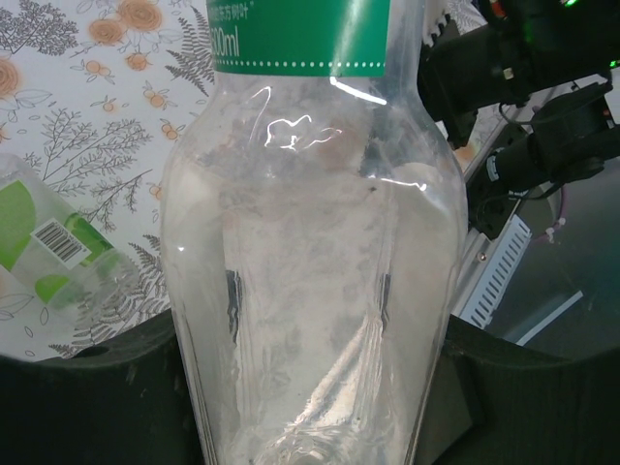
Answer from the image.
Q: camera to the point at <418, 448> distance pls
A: 8.9 centimeters.
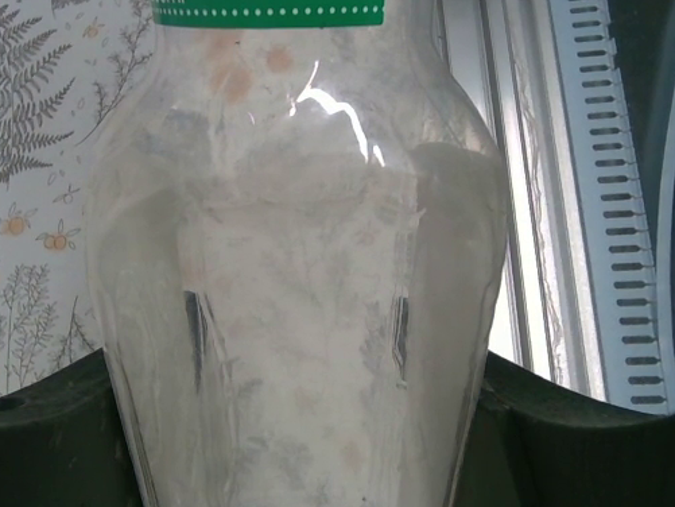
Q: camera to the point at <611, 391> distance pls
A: 32.1 centimeters.
